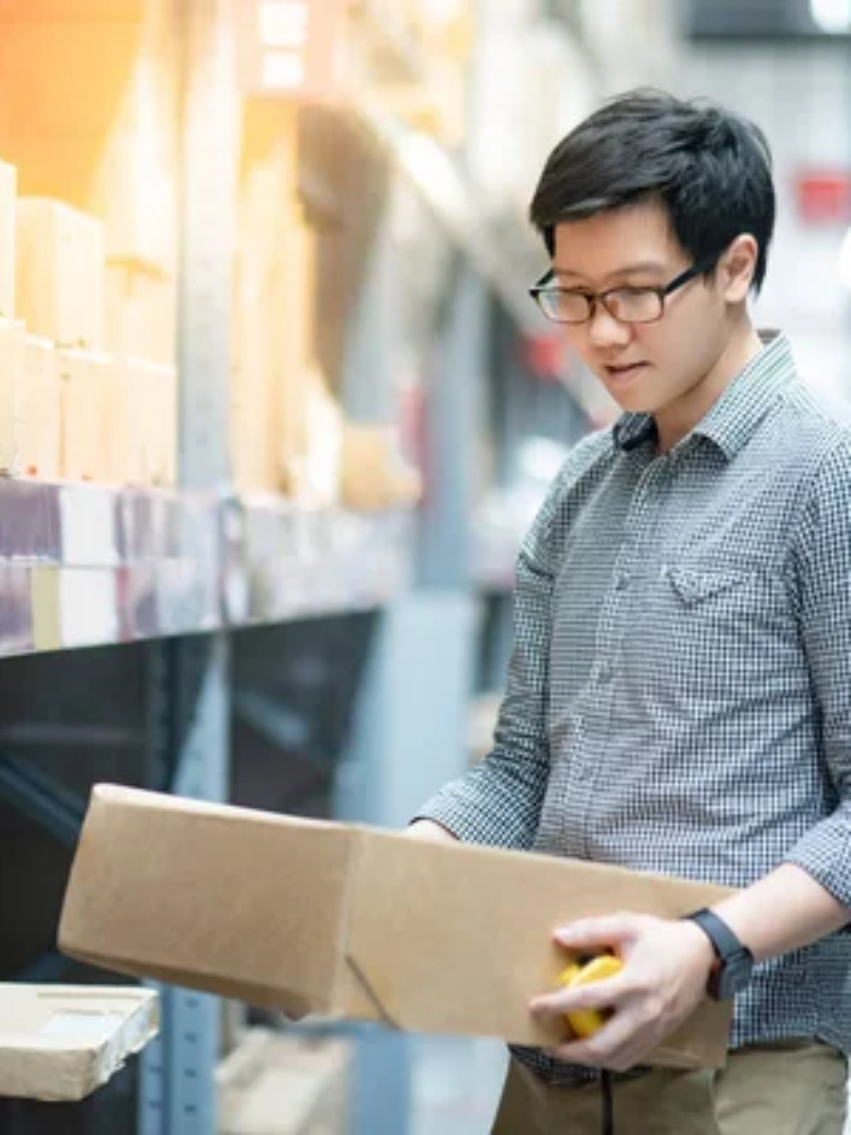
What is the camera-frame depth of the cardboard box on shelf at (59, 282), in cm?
276.0
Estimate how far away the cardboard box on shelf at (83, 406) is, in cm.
289.1
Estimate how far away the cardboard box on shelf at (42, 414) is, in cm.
273.0
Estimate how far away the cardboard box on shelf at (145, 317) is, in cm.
317.9
